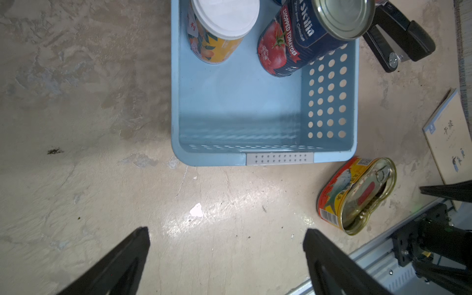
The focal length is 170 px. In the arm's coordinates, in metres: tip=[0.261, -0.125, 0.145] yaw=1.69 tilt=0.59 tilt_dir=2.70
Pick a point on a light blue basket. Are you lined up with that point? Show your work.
Light blue basket: pixel (248, 117)
Going straight down, the gripper lands at: (197, 187)
Error right in the image ≈ 0.071 m
Error up in the image ≈ 0.090 m
Image right, in the arm's axes = (cos(yaw), sin(yaw)) = (cos(1.69), sin(1.69)) = (-0.119, 0.993)
Image up, in the arm's axes = (-sin(yaw), cos(yaw)) = (-0.993, -0.119)
Move = error right * image right + error up * image up = 0.071 * (-0.119, 0.993) + 0.090 * (-0.993, -0.119) = (-0.098, 0.060) m
New position = tip + move = (0.261, -0.125) + (-0.098, 0.060) = (0.163, -0.065) m
Length of the move = sqrt((-0.098)^2 + 0.060^2) = 0.115 m
Lined up (within 0.02 m)? 0.115 >= 0.02, so no
